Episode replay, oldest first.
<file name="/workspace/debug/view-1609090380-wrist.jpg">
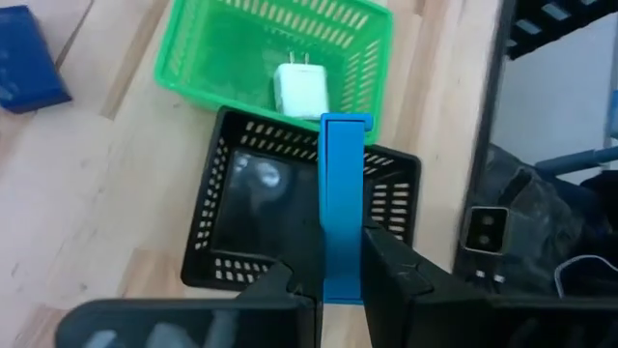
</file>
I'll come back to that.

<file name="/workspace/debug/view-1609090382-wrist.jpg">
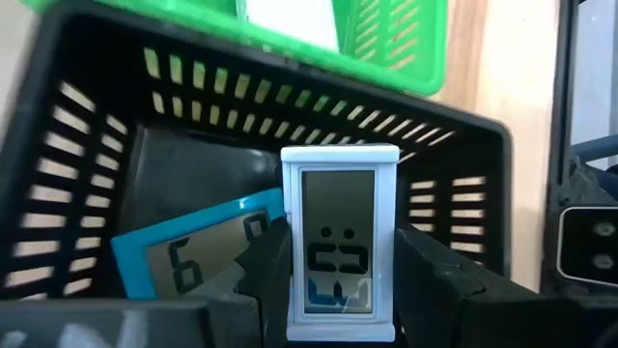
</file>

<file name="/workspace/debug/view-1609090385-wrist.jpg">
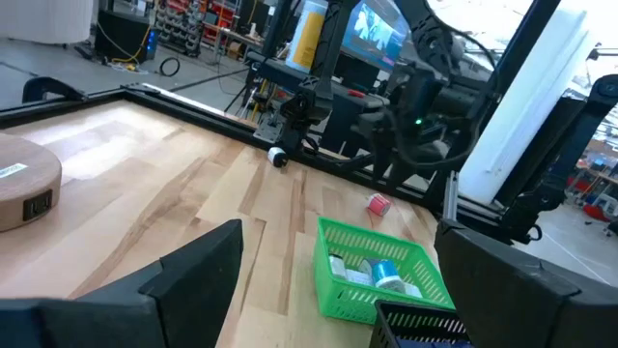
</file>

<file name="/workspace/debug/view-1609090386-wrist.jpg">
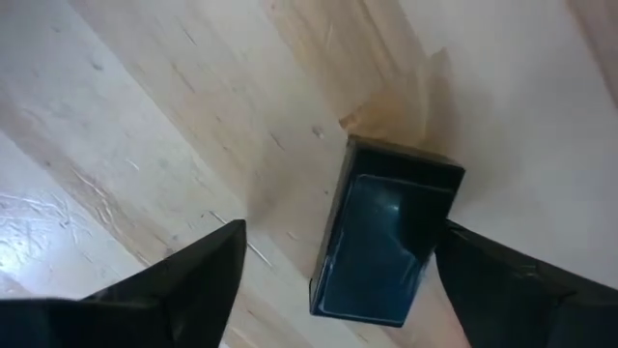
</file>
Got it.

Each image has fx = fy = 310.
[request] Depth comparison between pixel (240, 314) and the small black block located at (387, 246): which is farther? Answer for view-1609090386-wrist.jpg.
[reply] The farther one is pixel (240, 314).
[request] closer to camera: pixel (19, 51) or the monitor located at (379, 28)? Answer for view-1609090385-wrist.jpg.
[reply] the monitor located at (379, 28)
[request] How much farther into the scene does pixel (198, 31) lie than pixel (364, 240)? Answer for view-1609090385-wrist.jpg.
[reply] The gap is 4499 millimetres.
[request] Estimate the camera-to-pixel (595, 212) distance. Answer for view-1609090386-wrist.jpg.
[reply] Somewhere near 117 millimetres.
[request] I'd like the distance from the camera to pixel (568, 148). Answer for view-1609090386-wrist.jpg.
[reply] Depth: 109 millimetres.
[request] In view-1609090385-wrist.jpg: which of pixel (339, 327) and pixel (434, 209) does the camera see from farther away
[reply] Pixel (434, 209) is further.
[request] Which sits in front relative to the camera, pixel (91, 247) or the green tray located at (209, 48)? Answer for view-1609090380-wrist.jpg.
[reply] Looks like pixel (91, 247).
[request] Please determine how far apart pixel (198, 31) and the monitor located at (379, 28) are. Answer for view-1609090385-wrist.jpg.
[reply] Looks like 4574 millimetres.
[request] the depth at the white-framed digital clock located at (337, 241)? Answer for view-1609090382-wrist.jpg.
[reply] Looks like 98 millimetres.
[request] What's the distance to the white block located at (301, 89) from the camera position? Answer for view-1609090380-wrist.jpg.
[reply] Roughly 240 millimetres from the viewpoint.
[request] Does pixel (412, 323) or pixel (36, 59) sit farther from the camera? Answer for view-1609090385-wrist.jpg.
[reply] Pixel (36, 59) lies farther out.
